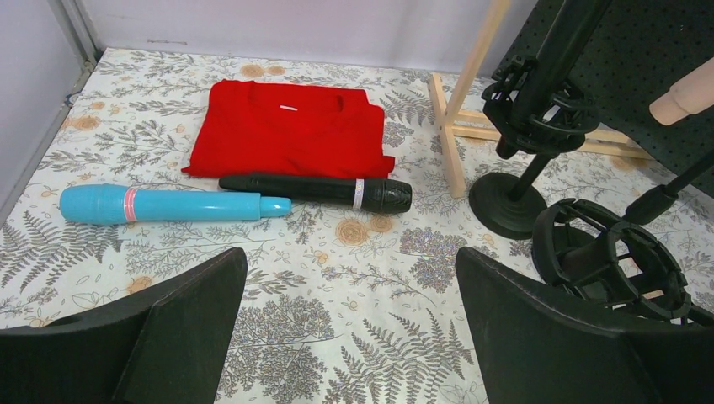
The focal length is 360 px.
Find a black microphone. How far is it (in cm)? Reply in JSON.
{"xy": [316, 191], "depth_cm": 43.8}
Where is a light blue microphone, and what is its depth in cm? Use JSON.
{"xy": [168, 204], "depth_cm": 39.2}
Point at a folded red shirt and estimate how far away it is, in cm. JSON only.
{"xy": [290, 130], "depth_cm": 50.0}
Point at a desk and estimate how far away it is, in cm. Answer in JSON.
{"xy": [337, 337], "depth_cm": 36.4}
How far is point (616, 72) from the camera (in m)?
0.56
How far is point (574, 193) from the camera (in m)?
0.55
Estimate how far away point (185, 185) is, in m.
0.45
